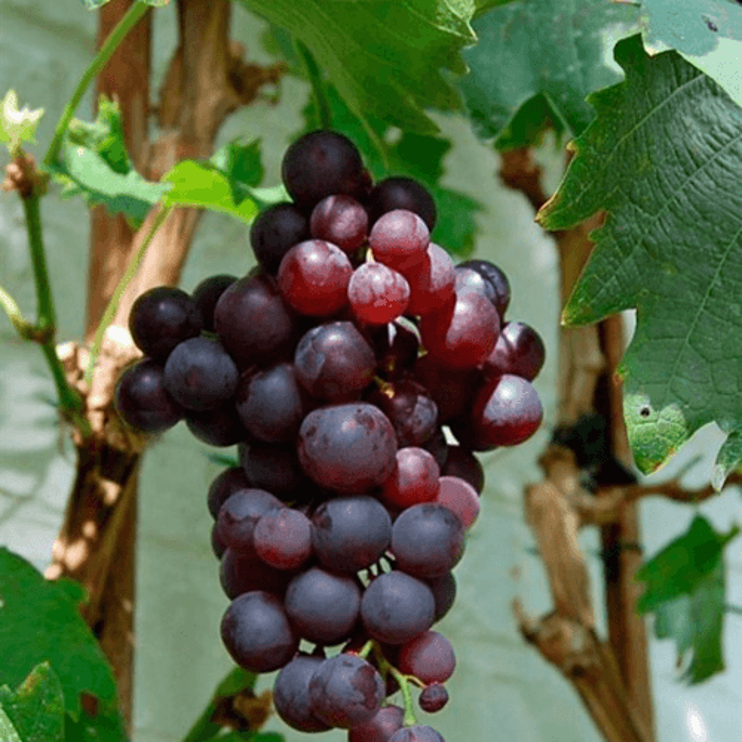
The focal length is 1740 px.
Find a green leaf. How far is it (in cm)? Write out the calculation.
Pixel: (104, 166)
Edges: (73, 120), (141, 221)
Size in pixels = √((141 - 73)² + (221 - 120)²) = 122 px
Physical size ≈ 3.3 cm
Distance from the camera = focal length × physical size / size in pixels = 1740 × 3.3 / 122 = 47.1 cm
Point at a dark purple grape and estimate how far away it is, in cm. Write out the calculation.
Pixel: (347, 447)
Edges: (299, 440), (395, 454)
Size in pixels = √((395 - 299)² + (454 - 440)²) = 97 px
Physical size ≈ 2.1 cm
Distance from the camera = focal length × physical size / size in pixels = 1740 × 2.1 / 97 = 37.7 cm
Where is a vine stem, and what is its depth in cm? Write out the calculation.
Pixel: (122, 290)
Edges: (85, 380), (163, 205)
Size in pixels = √((163 - 85)² + (380 - 205)²) = 192 px
Physical size ≈ 5.5 cm
Distance from the camera = focal length × physical size / size in pixels = 1740 × 5.5 / 192 = 49.8 cm
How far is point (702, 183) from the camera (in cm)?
41.1
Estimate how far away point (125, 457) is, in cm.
48.6
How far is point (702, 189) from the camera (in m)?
0.411
